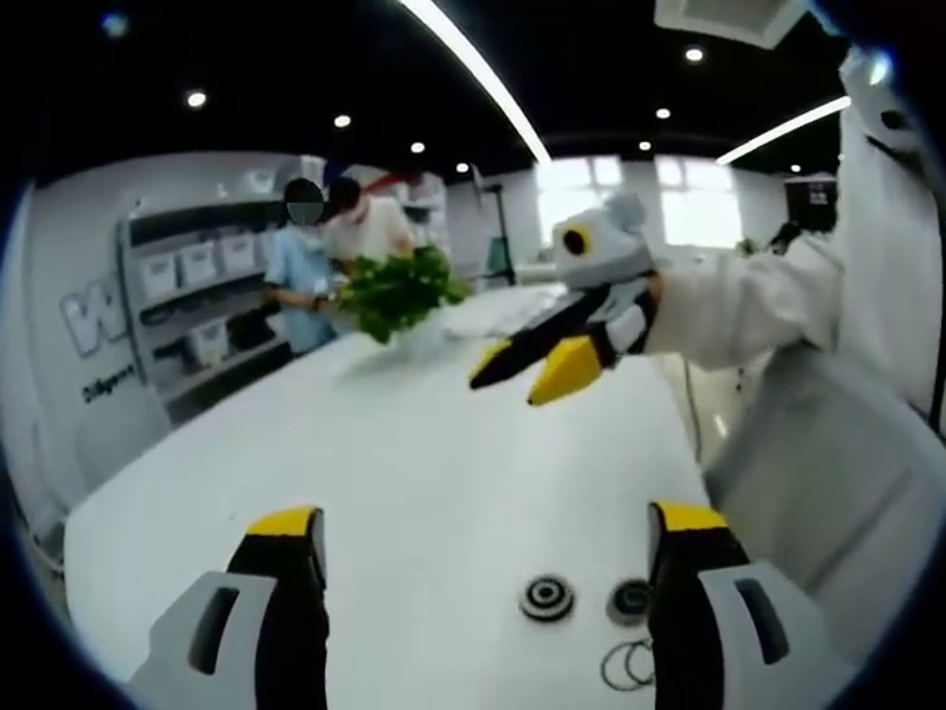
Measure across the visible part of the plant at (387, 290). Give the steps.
Physical size: about 28.3 cm
Edge pixels: (351, 311), (446, 259)
Size in the image = sqrt((446 - 351)^2 + (311 - 259)^2) = 108 px
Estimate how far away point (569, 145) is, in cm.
406.8
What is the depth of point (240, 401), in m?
0.739
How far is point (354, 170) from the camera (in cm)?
306.2
